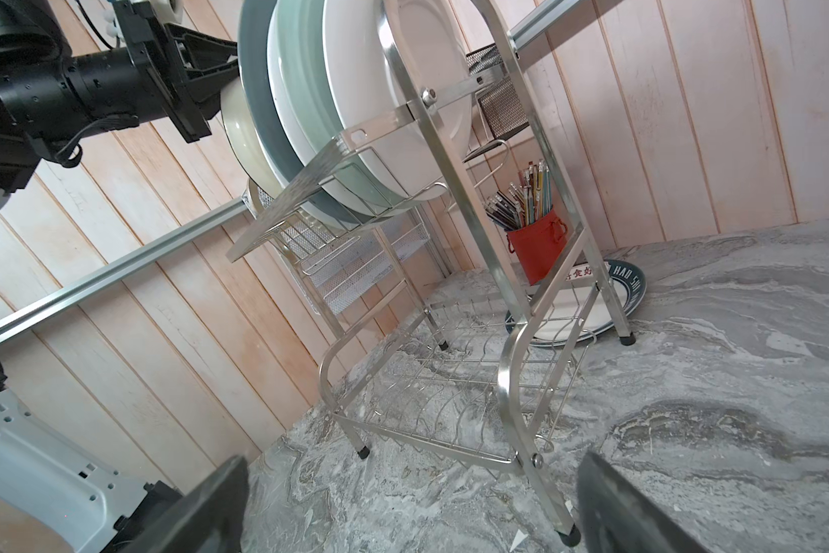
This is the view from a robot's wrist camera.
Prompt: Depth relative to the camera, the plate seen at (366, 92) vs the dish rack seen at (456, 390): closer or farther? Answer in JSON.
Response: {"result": "closer"}

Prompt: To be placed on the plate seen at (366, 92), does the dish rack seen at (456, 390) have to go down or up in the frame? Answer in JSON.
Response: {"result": "up"}

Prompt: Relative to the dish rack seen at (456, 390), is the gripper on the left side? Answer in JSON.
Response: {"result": true}

